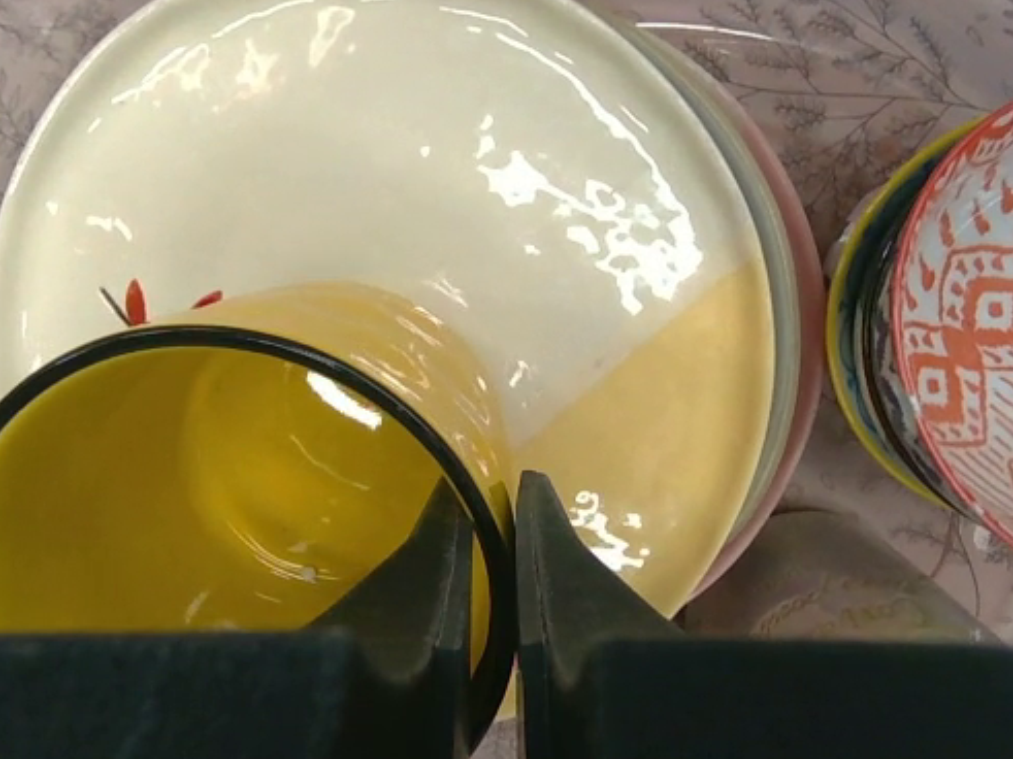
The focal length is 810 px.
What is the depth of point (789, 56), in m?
0.279
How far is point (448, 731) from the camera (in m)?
0.062
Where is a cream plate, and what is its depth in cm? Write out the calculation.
Position in the image: (388, 114)
Endpoints: (43, 119), (771, 348)
Apparent size = √((771 − 43)² + (348 − 119)²) = 763 px
Physical size ≈ 19.4 cm
Distance from the camera = focal length × physical size / apparent size = 810 × 19.4 / 763 = 20.6 cm
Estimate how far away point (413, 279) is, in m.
0.211
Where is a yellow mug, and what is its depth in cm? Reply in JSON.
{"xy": [213, 465], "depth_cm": 16.9}
